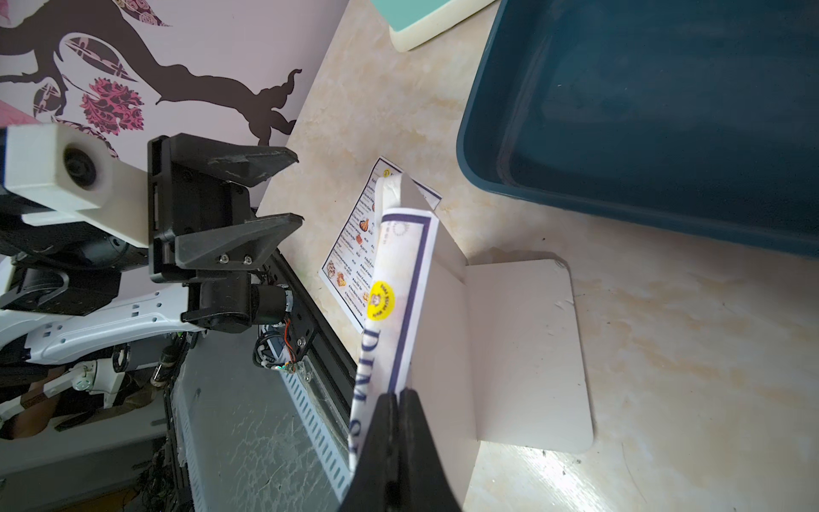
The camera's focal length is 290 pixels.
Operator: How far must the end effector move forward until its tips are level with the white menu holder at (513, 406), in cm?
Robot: about 11.8 cm
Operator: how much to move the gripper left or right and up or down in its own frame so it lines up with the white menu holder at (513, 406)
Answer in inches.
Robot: right 4.2 in, then down 6.3 in
